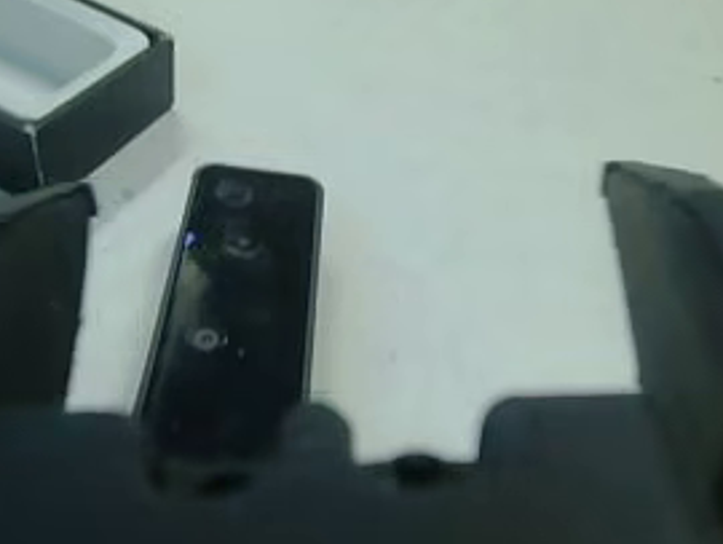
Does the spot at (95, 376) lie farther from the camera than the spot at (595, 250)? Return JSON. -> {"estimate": false}
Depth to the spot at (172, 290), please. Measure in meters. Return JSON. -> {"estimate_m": 0.141}
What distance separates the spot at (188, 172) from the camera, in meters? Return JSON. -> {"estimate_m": 0.185}
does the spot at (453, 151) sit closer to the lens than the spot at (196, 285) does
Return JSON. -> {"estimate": false}
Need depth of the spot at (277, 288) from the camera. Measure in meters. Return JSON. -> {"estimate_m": 0.145}
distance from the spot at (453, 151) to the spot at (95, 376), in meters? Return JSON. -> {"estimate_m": 0.109}
